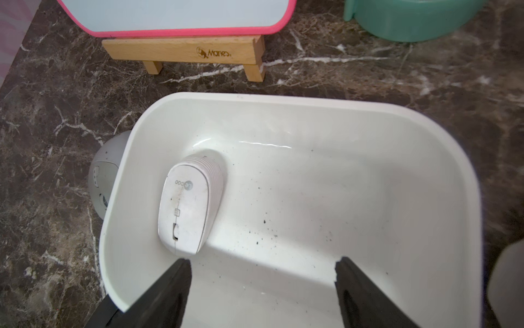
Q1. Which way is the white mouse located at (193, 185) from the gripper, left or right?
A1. left

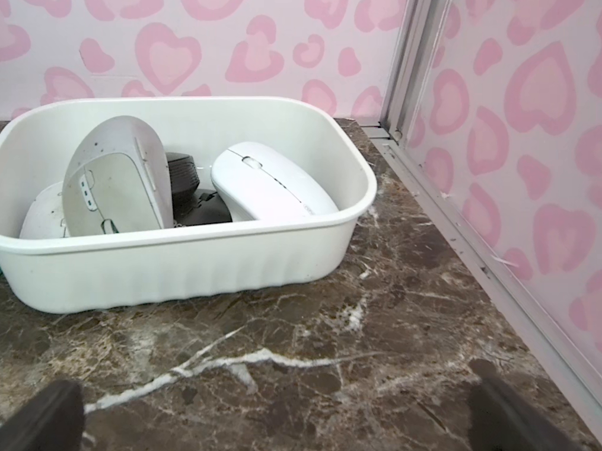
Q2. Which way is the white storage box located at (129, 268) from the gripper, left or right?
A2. left

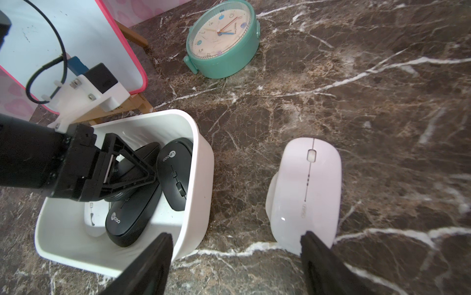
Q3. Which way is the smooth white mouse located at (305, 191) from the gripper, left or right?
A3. right

